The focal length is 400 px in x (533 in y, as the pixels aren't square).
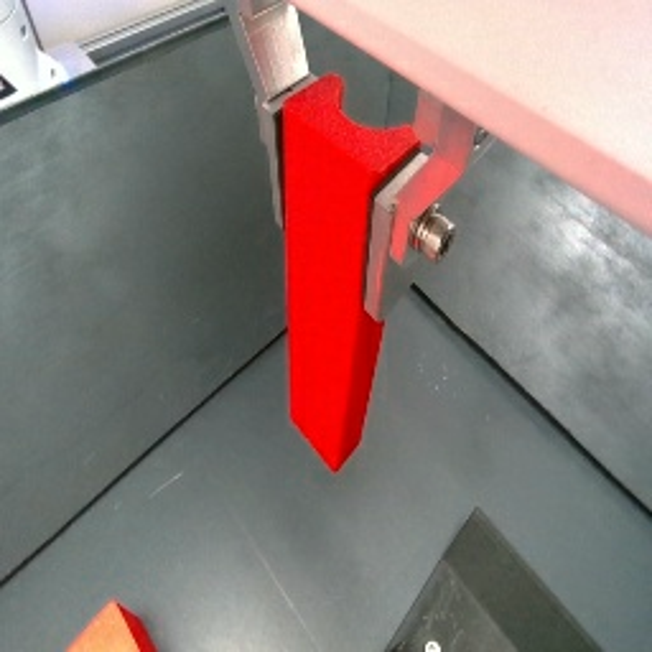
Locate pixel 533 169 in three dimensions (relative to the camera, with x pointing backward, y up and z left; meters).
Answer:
(-0.375, 0.112, -0.205)

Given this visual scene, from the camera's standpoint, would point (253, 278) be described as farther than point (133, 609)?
Yes

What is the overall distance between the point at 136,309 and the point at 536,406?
0.364 m

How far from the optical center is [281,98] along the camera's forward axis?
0.431 feet

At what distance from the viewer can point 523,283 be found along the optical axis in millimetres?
375

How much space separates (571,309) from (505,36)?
35.4 centimetres

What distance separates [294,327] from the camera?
0.605 feet

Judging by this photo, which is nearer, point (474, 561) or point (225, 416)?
point (474, 561)

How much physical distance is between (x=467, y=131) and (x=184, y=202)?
0.938 feet

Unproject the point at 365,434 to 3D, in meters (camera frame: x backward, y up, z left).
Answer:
(-0.354, -0.072, -0.042)

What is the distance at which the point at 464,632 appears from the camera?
0.279 meters

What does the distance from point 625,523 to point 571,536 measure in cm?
5.0

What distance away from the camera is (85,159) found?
0.295m

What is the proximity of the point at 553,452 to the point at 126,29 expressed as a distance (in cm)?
81.1

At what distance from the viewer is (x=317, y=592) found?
11.57 inches

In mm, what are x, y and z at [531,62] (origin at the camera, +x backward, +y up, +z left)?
(-61, 31, -33)

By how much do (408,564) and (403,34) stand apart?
0.298 m

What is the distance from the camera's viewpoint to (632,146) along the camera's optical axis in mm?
54

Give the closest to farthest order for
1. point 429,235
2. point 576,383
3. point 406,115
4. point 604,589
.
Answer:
point 429,235, point 604,589, point 576,383, point 406,115

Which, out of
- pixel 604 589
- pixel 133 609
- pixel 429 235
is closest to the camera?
pixel 429 235

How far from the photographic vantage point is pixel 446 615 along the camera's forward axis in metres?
0.284

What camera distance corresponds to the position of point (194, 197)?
339 mm

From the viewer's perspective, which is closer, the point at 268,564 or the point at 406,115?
the point at 268,564
